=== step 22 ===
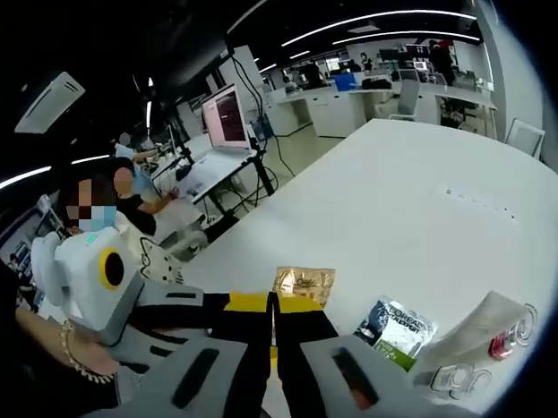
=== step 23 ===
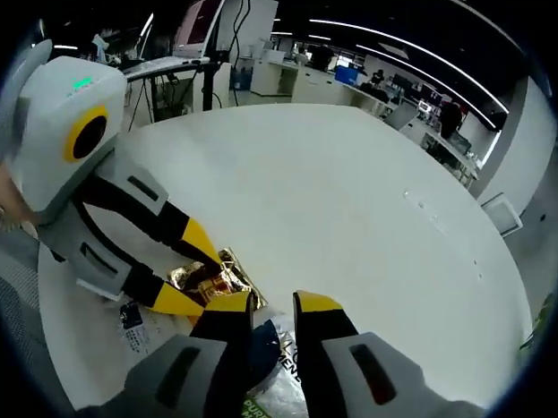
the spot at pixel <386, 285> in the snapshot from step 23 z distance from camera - 0.174 m
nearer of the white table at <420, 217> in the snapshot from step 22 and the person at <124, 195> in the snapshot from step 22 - the white table
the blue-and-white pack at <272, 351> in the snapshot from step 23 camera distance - 0.113 m
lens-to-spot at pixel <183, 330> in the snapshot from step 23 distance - 0.111 m
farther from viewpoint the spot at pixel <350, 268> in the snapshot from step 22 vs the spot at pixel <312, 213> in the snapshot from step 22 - the spot at pixel <312, 213> in the snapshot from step 22
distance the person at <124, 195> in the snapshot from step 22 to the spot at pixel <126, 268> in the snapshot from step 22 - 1.384 m
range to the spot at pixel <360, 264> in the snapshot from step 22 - 0.321 m
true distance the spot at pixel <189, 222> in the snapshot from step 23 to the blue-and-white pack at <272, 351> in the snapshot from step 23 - 0.119 m
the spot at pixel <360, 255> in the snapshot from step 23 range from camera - 0.198 m
